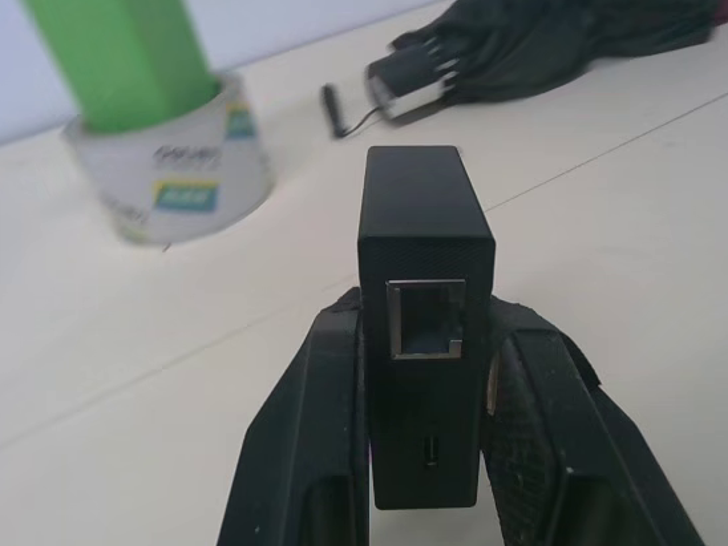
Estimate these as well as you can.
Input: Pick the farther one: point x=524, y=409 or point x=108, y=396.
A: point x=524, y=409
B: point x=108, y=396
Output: B
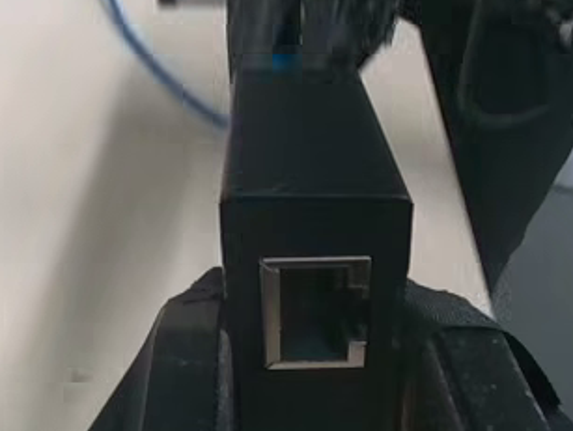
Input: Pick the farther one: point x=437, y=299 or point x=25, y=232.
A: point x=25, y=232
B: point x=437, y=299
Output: A
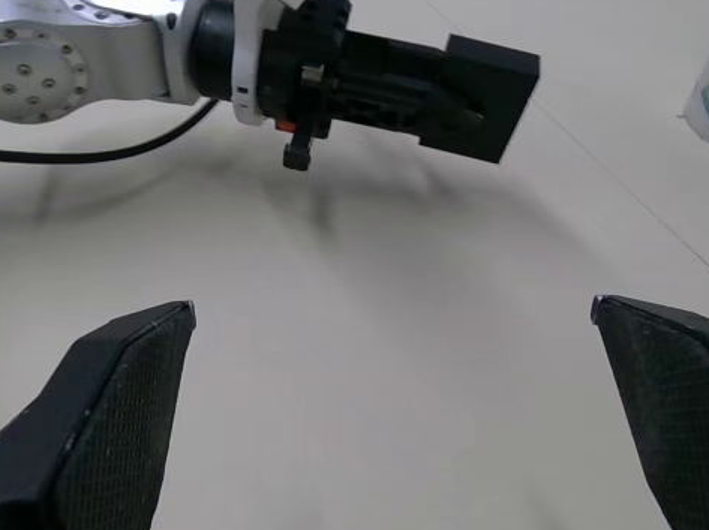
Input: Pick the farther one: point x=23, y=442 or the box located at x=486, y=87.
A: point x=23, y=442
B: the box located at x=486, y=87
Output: B
